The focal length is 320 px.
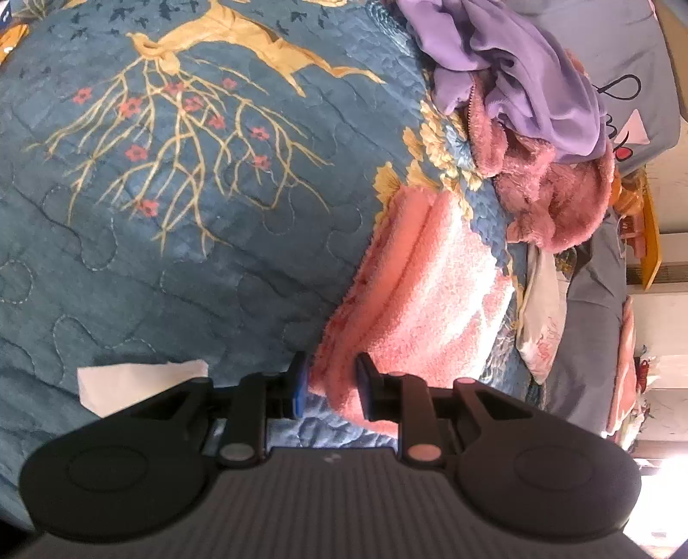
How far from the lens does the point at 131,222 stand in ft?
0.424

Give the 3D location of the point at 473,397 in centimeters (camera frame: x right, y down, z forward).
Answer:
(4.1, 3.4, 8.1)

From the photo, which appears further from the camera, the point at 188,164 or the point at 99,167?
the point at 188,164

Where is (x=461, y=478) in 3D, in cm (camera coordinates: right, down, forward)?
(2.5, 3.8, 5.0)

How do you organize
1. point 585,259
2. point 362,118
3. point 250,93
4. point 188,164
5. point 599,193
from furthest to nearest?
point 585,259, point 599,193, point 362,118, point 250,93, point 188,164

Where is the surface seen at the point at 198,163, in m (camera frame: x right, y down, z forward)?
(-0.069, -0.062, 0.148)

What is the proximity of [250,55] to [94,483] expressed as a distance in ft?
0.739

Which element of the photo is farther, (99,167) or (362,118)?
(362,118)

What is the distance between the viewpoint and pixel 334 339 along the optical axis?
7.15 inches

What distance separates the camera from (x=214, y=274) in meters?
0.154

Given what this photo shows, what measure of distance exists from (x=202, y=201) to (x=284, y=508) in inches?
5.68

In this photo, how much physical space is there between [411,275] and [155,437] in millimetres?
155

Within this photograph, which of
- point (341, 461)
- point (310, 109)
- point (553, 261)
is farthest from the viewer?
point (553, 261)

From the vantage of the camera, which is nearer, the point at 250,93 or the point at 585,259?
the point at 250,93

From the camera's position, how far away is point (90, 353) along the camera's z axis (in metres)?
0.115

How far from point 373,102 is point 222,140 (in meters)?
0.135

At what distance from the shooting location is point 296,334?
0.591 ft

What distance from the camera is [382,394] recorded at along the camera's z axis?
3.90 inches

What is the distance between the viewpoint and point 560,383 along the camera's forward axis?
1.536 ft

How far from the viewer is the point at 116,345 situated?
0.123 meters

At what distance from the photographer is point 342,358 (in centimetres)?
16.0

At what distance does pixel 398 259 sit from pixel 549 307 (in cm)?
38.8

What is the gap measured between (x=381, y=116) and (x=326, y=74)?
2.27 inches
